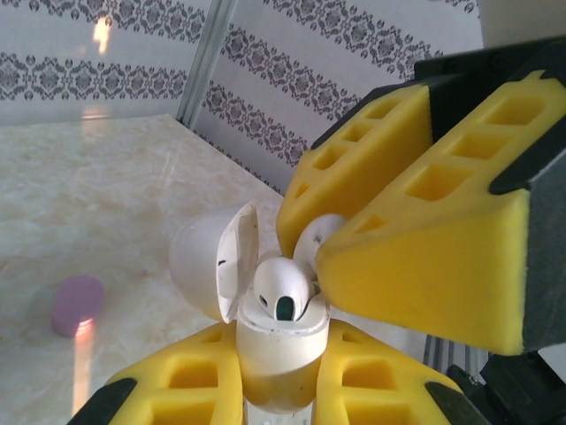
How many cm is the white earbud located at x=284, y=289 from the camera along each axis? The axes are x right, y down, z forward; give signed x, y, z.
=> 0.1, 1.5, 7.2
What translation vector, in cm, points from the camera to the lid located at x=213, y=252? Axes: x right, y down, z forward.
=> -1.3, 0.7, 7.0
